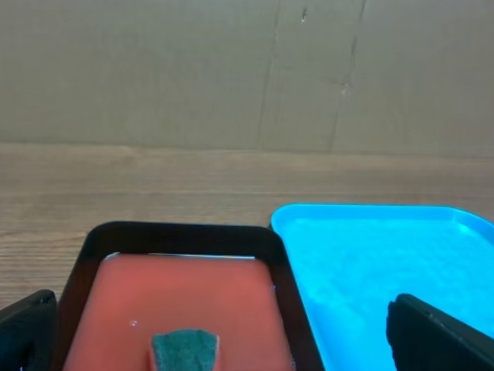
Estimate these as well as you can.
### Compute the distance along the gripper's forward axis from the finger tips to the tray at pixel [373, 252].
Roughly 0.25 m

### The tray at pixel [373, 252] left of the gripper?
No

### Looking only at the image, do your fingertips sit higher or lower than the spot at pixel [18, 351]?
Higher

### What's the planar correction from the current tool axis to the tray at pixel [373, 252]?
Right: 0.17 m, down: 0.16 m

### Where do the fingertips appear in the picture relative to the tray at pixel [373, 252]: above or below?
Below

